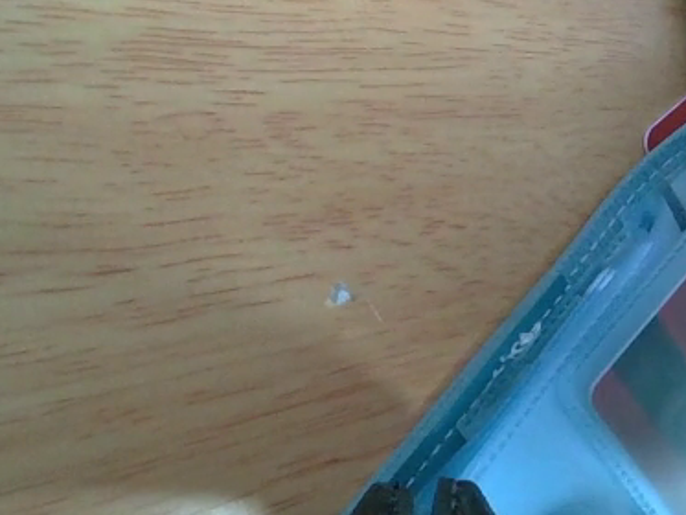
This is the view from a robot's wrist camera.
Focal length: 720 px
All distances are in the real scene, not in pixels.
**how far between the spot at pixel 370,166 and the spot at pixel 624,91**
5.2 cm

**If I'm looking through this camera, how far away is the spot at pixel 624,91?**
11.9 cm

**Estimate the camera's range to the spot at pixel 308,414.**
9.4 cm

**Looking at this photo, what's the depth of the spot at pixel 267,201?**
8.9 cm

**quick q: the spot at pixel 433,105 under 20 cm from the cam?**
yes

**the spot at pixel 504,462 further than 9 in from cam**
no

